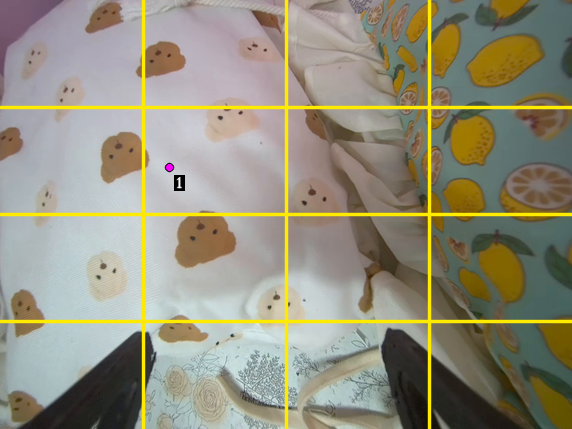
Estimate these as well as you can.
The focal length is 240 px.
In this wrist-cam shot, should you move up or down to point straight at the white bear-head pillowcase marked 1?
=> Up.
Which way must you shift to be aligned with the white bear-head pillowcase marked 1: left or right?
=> Left.
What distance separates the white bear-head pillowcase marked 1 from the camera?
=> 171 mm.
